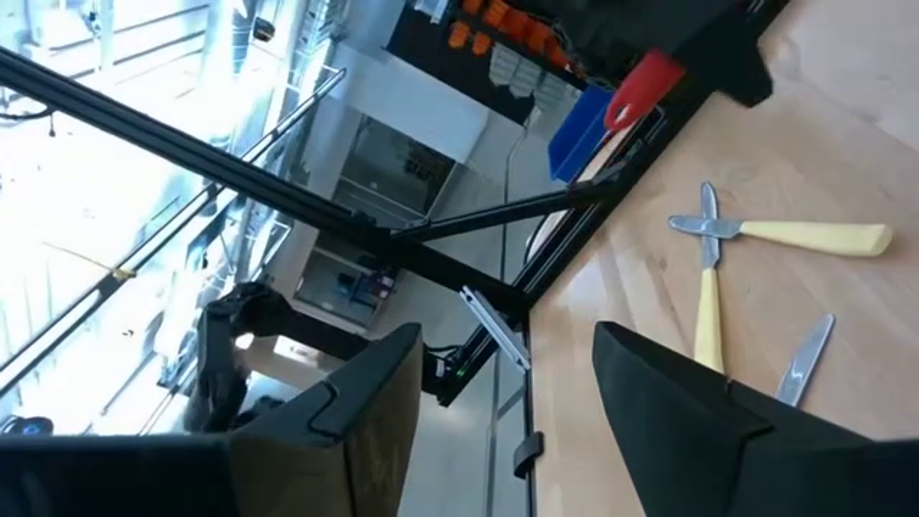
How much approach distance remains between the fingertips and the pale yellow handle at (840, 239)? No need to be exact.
18 cm

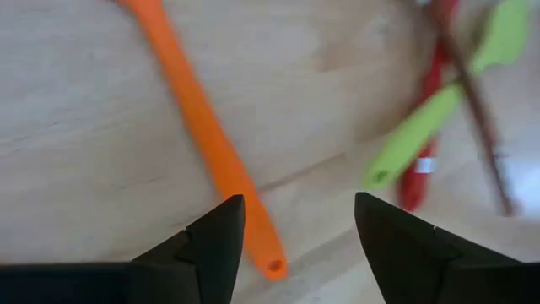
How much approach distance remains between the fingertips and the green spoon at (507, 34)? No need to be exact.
12 cm

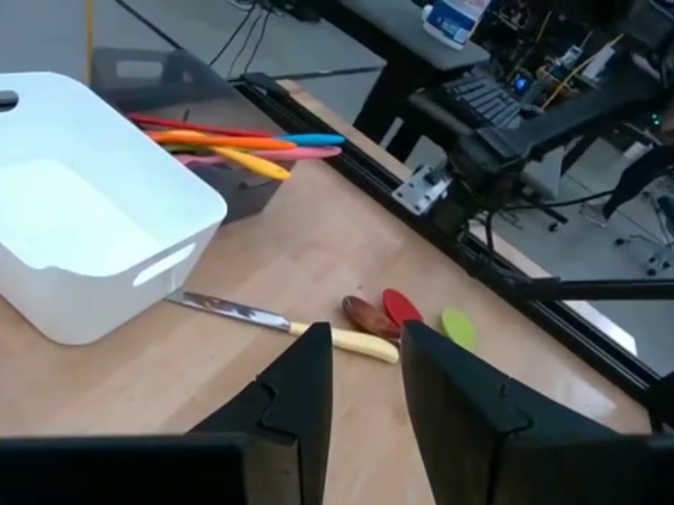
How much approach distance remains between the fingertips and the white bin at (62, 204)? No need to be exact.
27 cm

